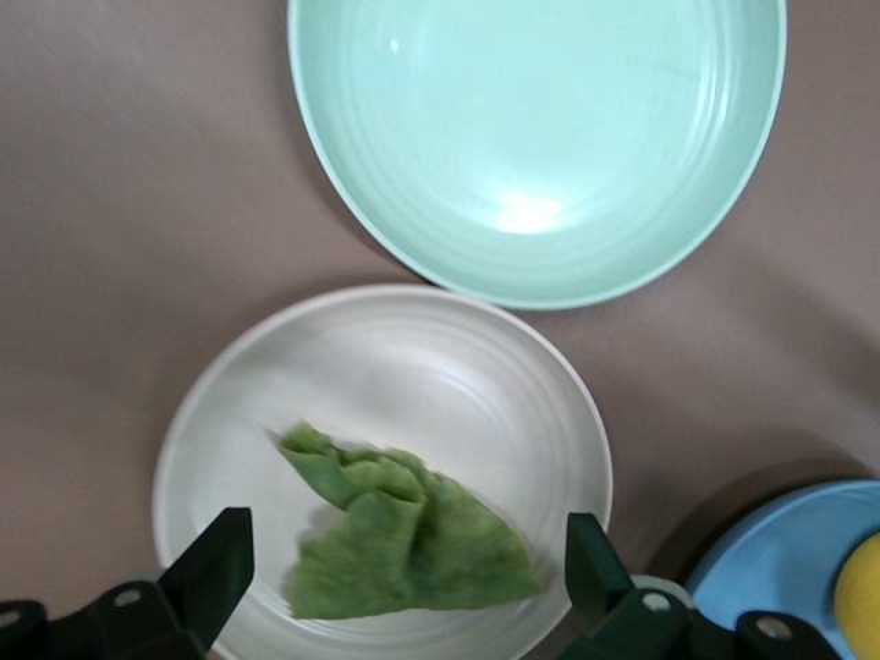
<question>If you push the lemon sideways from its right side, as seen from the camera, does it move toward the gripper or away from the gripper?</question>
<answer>Toward the gripper.</answer>
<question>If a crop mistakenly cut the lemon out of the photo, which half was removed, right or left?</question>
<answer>Right.</answer>
